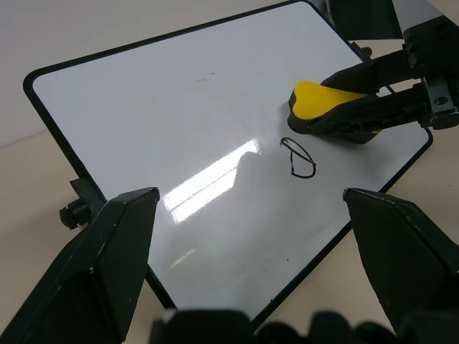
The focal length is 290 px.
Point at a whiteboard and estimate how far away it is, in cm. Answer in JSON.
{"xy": [182, 114], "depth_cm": 19.7}
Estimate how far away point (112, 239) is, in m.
0.066
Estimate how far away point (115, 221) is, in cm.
7.0
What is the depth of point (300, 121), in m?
0.208
